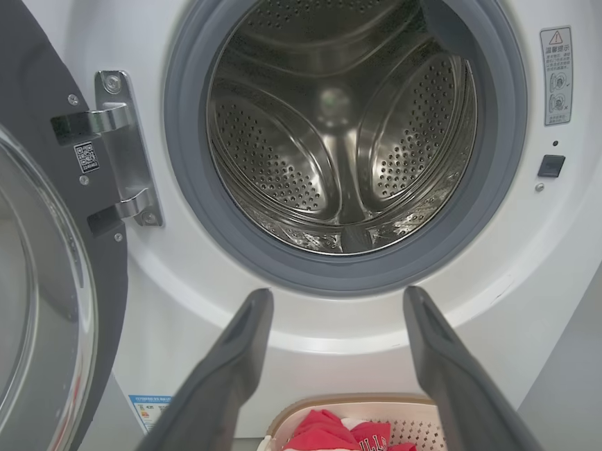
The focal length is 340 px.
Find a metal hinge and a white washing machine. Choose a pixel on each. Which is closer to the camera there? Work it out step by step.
Metal hinge: at (126, 148), depth ≈ 30.2 cm
White washing machine: at (593, 228), depth ≈ 36.2 cm
Depths: 30.2 < 36.2
Closer to the camera: metal hinge
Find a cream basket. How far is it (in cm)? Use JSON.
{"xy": [423, 416], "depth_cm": 50.4}
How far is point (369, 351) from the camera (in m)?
0.449
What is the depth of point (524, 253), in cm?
39.2
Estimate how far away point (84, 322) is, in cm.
19.5
